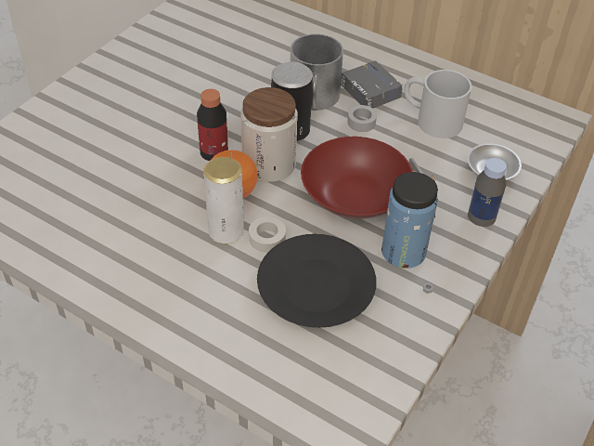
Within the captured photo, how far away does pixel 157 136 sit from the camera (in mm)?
1386

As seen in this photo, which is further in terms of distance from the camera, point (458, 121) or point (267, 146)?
point (458, 121)

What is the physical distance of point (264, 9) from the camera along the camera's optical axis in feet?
5.408

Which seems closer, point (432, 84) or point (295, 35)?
point (432, 84)

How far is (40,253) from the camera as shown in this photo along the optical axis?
3.962 ft

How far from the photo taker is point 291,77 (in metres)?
1.305

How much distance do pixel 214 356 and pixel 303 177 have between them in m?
0.321

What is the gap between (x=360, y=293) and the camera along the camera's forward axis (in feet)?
3.797

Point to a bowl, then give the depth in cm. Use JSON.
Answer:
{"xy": [353, 176], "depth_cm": 132.7}

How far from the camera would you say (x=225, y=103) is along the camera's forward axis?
4.751 feet

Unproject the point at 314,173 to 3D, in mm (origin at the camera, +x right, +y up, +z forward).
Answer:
(27, 78, 1303)

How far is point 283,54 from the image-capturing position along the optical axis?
5.084 ft

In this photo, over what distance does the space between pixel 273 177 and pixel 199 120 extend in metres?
0.147

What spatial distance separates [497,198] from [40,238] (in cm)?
68.0

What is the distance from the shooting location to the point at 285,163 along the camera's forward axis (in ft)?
4.243

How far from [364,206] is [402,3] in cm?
59.8

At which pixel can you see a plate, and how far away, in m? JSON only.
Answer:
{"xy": [316, 281], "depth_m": 1.180}

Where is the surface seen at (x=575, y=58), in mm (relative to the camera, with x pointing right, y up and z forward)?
(523, 309, 1549)

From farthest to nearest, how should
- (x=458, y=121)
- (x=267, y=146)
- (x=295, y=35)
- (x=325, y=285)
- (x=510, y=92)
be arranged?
(x=295, y=35), (x=510, y=92), (x=458, y=121), (x=267, y=146), (x=325, y=285)
